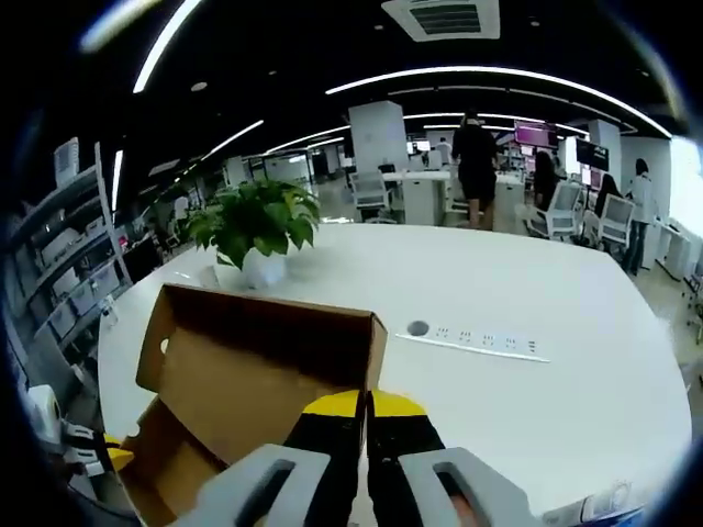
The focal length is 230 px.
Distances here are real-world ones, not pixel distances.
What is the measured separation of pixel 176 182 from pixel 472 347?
6.614 meters

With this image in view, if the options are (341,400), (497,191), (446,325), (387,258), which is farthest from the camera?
(497,191)

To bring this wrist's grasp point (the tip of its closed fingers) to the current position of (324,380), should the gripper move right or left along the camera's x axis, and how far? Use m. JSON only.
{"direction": "left", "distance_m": 0.038}

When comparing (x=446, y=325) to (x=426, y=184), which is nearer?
(x=446, y=325)

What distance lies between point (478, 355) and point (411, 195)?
2899 millimetres

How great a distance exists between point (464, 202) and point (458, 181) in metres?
0.293

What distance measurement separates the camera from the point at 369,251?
74.7 centimetres

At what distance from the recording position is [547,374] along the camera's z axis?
0.255 m

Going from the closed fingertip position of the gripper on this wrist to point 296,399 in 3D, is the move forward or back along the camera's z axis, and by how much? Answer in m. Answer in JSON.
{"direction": "forward", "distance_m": 0.030}

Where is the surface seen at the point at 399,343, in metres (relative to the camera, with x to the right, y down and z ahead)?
(0.065, 0.106, 0.386)

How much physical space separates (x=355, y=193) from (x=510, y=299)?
9.939 ft

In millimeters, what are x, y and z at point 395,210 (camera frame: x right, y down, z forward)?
(505, -1040, 3259)

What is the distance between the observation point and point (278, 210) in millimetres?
510

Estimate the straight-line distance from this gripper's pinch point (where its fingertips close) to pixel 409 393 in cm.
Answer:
20.4

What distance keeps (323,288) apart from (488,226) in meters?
2.569

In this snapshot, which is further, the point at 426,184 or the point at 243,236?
the point at 426,184

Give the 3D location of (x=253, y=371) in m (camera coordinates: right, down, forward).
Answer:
(-0.096, 0.080, 0.180)

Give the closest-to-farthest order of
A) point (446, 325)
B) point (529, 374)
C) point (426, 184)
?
point (529, 374), point (446, 325), point (426, 184)

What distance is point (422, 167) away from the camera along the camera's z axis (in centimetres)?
473.7

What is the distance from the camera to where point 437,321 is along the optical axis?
418 mm

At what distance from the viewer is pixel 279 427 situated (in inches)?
5.80

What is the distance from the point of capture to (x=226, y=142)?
413.8 centimetres

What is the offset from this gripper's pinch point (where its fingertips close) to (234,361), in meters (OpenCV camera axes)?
(-0.133, 0.022, 0.063)

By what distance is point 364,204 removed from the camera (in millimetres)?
3154

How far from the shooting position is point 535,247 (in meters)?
0.631

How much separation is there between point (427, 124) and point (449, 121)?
0.592 m

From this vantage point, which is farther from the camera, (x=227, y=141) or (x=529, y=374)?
(x=227, y=141)
